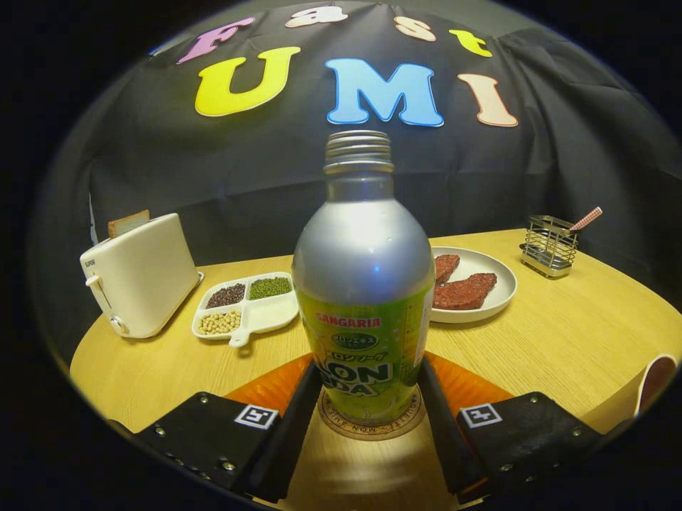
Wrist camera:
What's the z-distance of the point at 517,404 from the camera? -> 5.1 centimeters.
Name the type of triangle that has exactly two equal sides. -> An isosceles triangle
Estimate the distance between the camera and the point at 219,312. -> Estimated at 28.8 centimeters.
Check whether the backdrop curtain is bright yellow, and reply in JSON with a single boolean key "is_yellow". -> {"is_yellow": false}
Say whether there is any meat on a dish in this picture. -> Yes, there is.
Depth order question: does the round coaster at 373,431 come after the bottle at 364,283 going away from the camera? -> yep
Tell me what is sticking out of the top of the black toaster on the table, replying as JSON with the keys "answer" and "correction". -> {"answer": "a slice of bread", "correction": "the toaster is white, not black"}
